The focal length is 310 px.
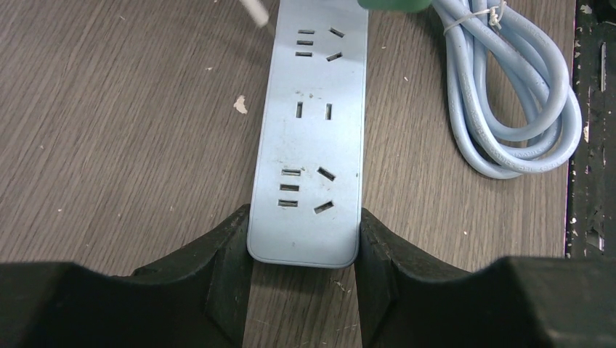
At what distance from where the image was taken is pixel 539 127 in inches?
6.10

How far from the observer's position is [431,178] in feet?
0.56

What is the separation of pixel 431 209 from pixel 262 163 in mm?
94

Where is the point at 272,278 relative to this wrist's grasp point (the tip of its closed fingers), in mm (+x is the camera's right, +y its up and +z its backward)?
(-14, -30, 3)

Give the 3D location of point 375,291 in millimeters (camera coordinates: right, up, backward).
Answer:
(20, -34, -92)

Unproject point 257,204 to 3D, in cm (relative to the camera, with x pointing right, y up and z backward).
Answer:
(-2.0, -1.1, -12.4)

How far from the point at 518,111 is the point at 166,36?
20.9 centimetres

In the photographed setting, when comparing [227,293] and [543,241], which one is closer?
[227,293]

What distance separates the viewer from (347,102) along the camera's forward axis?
13.4 centimetres

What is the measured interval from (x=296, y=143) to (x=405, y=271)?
7.4 cm

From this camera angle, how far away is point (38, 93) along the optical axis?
15.4 cm

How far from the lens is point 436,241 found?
0.16m

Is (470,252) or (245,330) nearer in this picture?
(245,330)

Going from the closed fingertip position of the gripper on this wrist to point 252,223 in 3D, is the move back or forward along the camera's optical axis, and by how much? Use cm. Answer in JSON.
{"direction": "back", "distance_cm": 2.7}

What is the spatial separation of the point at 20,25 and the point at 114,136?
0.264ft

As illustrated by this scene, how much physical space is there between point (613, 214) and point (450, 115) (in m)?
0.11

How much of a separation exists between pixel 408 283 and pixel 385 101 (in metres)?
0.13

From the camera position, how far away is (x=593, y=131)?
0.629ft

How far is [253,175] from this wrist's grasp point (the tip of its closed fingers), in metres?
0.03

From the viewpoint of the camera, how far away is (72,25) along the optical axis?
0.17 meters

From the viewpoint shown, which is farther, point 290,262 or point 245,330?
point 245,330

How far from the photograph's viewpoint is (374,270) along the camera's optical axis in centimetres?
9.3

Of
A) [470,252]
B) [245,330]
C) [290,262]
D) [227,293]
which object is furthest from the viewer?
[470,252]

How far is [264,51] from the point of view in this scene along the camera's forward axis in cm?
17.6

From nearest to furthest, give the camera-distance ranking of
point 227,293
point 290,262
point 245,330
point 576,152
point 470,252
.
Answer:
point 227,293
point 290,262
point 245,330
point 470,252
point 576,152

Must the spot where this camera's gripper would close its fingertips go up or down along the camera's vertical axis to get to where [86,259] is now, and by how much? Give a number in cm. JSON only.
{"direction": "down", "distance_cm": 1.9}

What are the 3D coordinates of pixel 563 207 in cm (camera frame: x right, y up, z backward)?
(14.4, -1.8, -17.5)
